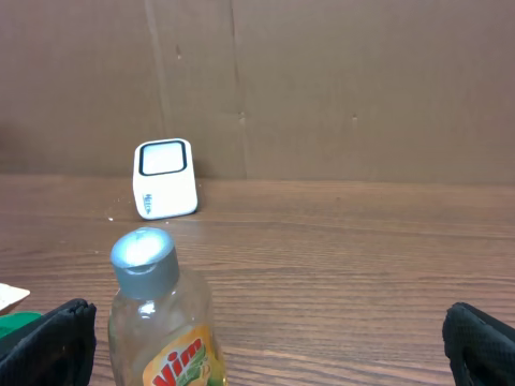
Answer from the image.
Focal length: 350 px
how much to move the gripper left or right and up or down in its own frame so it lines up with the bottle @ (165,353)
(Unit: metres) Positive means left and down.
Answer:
+0.059, +0.082
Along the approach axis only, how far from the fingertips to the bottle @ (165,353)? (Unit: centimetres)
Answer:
5.8
